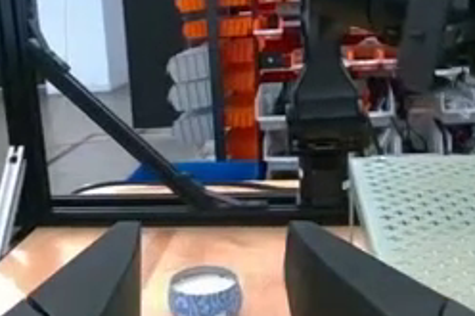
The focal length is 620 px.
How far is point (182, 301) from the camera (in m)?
0.512
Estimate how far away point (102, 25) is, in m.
5.232
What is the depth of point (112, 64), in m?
5.282
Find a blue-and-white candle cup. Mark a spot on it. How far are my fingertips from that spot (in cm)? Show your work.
Where the fingertips would meet: pixel (210, 246), depth ≈ 10.9 cm
Blue-and-white candle cup: pixel (205, 288), depth ≈ 51.8 cm
Ahead = object depth - fingertip depth = 51.8 - 10.9 = 40.9 cm
Right of the fingertips ≈ 3.6 cm
Down from the fingertips ≈ 10.4 cm
Straight-line distance = √(ahead² + right² + down²) = √(40.9² + 3.6² + 10.4²) = 42.4 cm
